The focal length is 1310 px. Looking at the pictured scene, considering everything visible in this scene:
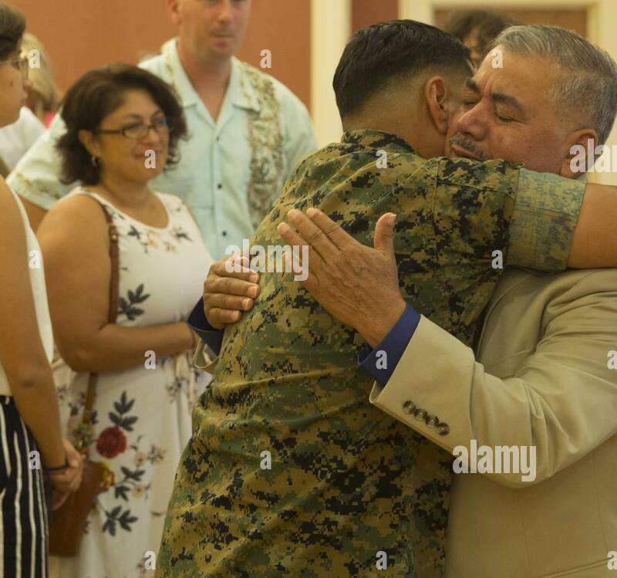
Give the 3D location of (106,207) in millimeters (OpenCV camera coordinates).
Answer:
(-425, -172, 2737)

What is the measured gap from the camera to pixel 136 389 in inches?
108

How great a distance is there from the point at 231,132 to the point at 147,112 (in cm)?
75

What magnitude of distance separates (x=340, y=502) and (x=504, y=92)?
506 mm

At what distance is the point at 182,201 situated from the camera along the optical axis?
10.3 feet

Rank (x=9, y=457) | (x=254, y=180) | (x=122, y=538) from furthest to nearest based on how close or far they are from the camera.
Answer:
(x=254, y=180)
(x=122, y=538)
(x=9, y=457)

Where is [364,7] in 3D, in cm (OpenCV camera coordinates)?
(28, -142, 661)

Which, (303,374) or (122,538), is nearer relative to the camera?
(303,374)

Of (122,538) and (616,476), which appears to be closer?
(616,476)

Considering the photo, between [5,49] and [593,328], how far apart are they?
1260 mm

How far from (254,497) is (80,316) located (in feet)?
4.12

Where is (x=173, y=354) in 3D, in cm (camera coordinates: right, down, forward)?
(-29, 14, 277)

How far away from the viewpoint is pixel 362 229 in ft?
4.80

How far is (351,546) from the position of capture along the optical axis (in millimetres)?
1439

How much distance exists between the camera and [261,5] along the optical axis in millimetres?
5823

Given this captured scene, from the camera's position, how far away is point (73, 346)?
8.72 ft

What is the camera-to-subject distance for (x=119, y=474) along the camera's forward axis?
8.92 ft

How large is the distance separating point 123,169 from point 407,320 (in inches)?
59.6

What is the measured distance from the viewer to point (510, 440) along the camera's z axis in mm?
1357

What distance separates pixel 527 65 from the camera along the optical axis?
153 cm

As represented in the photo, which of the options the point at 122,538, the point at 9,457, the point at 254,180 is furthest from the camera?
the point at 254,180

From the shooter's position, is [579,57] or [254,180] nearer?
[579,57]

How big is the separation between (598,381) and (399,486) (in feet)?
0.81
